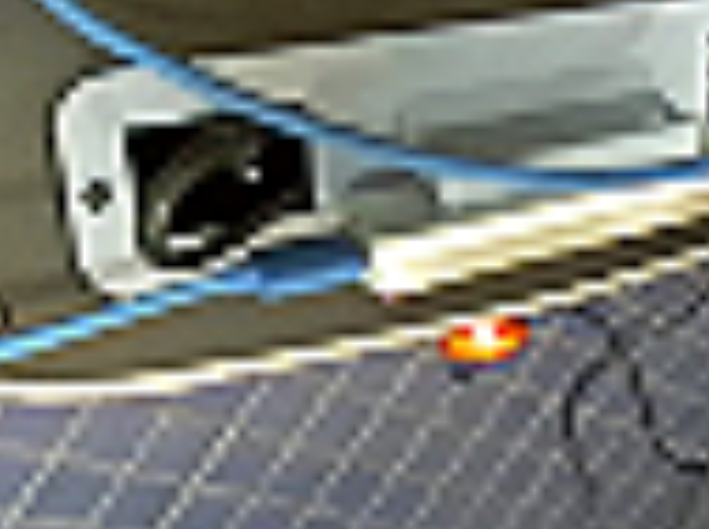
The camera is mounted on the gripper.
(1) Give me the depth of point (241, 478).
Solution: 74.2cm
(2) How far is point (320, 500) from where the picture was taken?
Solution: 78.0cm
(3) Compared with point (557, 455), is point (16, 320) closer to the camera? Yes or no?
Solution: yes
